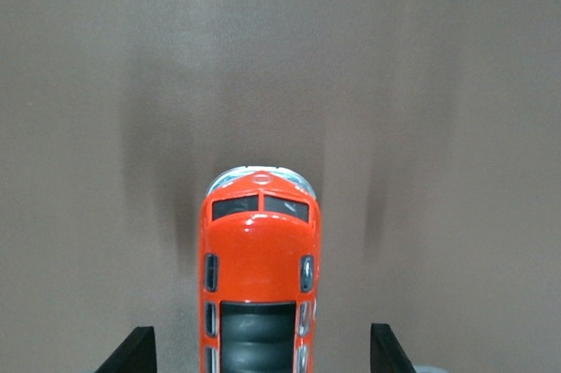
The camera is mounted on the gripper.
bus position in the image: (258, 295)
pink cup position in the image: not in frame
